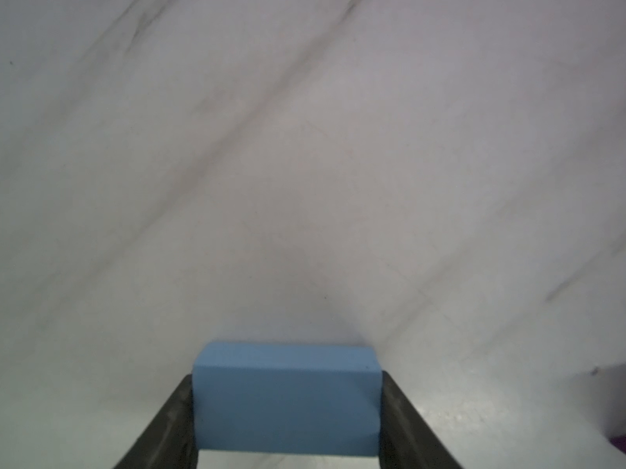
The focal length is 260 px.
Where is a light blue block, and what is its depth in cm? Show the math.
Position in the image: (279, 398)
Edges: (193, 395), (380, 402)
Size in the image = √((380 − 193)² + (402 − 395)²) = 187 px
Actual size ≈ 5.7 cm
Distance = focal length × actual size ÷ size in the image = 260 × 5.7 ÷ 187 = 7.9 cm
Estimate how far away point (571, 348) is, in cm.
9.1
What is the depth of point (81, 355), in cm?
9.6
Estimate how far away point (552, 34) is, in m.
0.084
